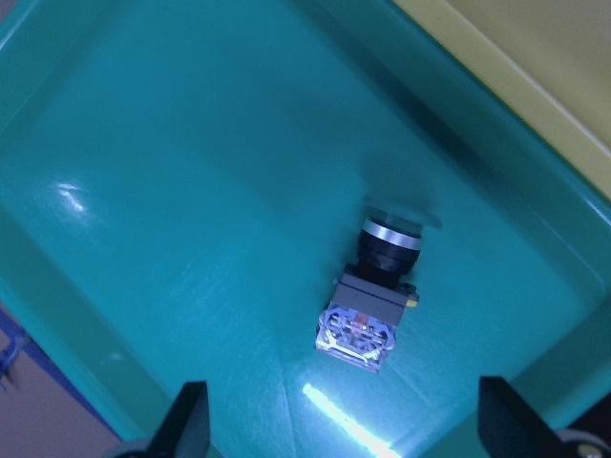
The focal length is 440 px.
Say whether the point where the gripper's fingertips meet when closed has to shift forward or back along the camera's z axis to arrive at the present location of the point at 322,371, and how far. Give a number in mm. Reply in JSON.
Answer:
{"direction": "forward", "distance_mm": 91}

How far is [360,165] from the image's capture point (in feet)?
0.79

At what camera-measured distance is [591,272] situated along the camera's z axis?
8.58 inches

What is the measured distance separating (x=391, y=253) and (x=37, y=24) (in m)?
0.22

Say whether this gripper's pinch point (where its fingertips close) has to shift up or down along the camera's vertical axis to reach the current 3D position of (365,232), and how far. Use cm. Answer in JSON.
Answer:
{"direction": "up", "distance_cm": 5.7}

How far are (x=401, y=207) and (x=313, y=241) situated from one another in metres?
0.05

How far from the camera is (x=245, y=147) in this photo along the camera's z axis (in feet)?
0.82

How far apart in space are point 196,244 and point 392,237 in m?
0.12

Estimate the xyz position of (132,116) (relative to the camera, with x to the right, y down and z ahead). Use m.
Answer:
(-0.104, -0.064, 0.256)

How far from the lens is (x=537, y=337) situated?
232 mm

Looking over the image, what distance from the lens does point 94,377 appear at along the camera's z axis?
236mm

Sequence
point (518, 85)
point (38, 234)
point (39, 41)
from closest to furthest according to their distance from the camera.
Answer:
point (518, 85) → point (39, 41) → point (38, 234)

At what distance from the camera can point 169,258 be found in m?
0.26

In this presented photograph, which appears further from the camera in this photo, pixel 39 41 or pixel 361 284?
pixel 39 41

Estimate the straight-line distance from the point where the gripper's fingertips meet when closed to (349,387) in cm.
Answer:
9.6

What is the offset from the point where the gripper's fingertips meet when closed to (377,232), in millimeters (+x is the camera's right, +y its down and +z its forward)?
(21, -57, 51)

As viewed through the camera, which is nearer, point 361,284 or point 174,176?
point 361,284

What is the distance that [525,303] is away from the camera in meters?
0.23

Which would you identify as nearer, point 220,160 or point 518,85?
point 518,85

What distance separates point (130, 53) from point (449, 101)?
180mm

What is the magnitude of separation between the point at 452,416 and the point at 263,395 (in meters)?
0.10

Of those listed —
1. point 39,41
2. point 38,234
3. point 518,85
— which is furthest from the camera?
point 38,234

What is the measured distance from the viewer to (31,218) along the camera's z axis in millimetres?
261

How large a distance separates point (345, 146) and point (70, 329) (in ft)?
0.60

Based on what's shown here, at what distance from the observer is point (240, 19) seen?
246 millimetres

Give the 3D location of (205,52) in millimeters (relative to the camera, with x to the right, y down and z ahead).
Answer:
(-59, -98, 249)

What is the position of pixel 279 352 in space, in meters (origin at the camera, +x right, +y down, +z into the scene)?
(-0.018, 0.073, 0.254)
